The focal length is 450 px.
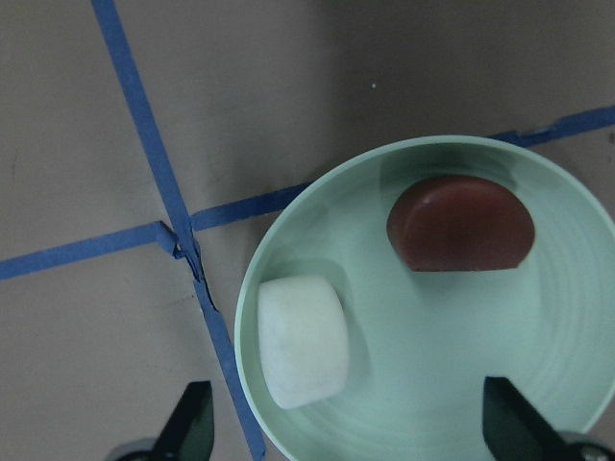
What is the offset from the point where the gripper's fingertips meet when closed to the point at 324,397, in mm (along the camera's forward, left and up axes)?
(50, 6, -20)

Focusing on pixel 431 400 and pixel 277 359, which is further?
pixel 431 400

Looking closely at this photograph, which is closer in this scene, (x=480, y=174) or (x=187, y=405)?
(x=187, y=405)

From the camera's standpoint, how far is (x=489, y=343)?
0.246 metres

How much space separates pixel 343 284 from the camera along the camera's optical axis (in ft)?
0.766

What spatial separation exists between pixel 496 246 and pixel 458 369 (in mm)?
90

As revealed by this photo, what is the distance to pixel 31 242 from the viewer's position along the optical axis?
0.749 ft

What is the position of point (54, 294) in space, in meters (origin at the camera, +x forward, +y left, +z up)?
(0.236, 0.136, -0.033)

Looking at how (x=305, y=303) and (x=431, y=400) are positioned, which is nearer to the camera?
(x=305, y=303)

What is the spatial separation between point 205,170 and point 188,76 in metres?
0.045

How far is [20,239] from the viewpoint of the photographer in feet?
0.746

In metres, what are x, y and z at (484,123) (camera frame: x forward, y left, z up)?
(0.220, -0.086, 0.054)

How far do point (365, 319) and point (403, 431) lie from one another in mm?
74

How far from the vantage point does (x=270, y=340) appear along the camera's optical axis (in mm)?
208

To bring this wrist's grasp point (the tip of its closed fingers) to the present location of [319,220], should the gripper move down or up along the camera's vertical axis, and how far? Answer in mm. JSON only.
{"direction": "up", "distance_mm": 63}

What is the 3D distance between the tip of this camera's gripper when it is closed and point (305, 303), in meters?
0.059

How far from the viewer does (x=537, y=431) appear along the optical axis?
11.2 cm

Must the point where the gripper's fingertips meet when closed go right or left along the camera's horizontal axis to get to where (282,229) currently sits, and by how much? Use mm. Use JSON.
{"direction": "left", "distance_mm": 25}

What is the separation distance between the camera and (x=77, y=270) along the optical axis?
23.3 centimetres

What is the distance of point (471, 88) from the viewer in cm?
21.6

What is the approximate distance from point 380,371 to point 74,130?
0.201 metres

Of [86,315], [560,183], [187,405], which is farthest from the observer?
[86,315]

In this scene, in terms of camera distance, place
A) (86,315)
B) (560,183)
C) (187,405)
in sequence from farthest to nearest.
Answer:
(86,315)
(560,183)
(187,405)

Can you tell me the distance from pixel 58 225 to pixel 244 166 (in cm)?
10.0

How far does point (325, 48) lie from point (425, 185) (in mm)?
80

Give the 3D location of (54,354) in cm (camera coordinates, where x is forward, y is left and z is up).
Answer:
(24.5, 14.1, -6.8)

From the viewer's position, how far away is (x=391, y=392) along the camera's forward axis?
251 mm
